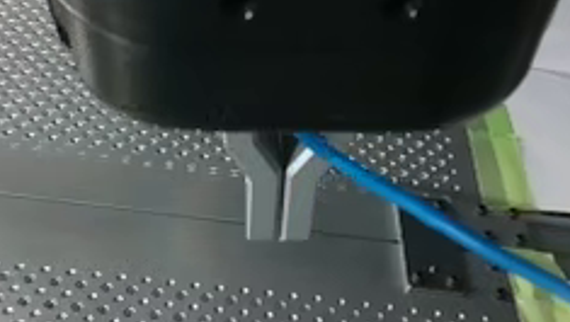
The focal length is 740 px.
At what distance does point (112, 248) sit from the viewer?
59.5 cm

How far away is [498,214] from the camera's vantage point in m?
0.702

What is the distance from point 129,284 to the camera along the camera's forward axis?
1.887 ft

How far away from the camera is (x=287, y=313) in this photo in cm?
58.7

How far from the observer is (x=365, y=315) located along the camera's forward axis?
600mm

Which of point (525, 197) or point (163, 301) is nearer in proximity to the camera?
point (163, 301)

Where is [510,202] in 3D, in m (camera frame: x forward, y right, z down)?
(0.715, 0.211, 0.039)

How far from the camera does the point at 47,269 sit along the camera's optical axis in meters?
0.570

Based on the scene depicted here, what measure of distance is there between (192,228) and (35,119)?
0.186m

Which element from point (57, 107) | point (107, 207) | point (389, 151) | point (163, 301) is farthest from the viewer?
point (389, 151)

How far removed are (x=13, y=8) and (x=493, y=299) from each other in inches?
21.71

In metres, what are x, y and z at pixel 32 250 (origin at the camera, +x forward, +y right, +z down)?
(0.577, -0.203, 0.072)

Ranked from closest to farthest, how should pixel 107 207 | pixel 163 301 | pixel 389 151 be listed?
pixel 163 301 < pixel 107 207 < pixel 389 151

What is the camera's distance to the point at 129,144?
2.201 ft

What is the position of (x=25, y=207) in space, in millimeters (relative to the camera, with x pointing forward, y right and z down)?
(603, -218, 39)

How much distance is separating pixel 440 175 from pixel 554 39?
0.299 m

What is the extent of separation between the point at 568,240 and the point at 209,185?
33.8 cm

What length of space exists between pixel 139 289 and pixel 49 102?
0.220 m

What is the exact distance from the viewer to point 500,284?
0.649m

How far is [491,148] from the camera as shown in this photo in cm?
75.8

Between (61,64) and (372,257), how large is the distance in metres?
0.356

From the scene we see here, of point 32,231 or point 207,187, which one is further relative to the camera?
point 207,187

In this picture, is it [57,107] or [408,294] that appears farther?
[57,107]
